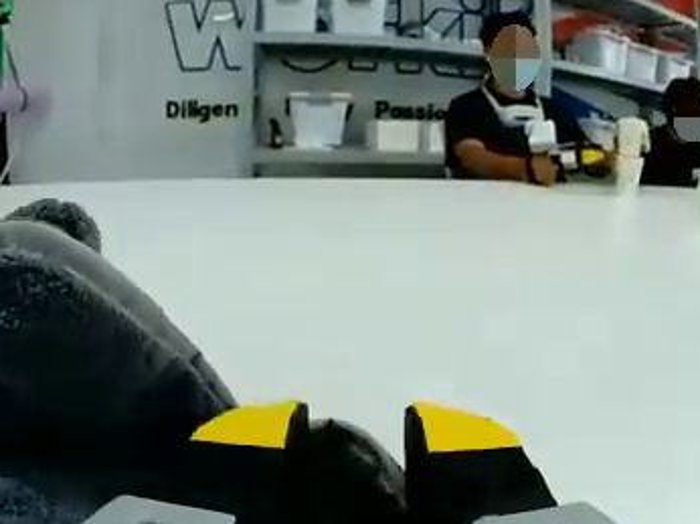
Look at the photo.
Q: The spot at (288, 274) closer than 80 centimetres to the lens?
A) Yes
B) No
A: A)
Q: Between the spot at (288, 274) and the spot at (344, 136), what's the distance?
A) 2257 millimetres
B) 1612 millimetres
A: A)
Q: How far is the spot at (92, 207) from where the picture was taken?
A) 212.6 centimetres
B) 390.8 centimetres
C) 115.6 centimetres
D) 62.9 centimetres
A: D)
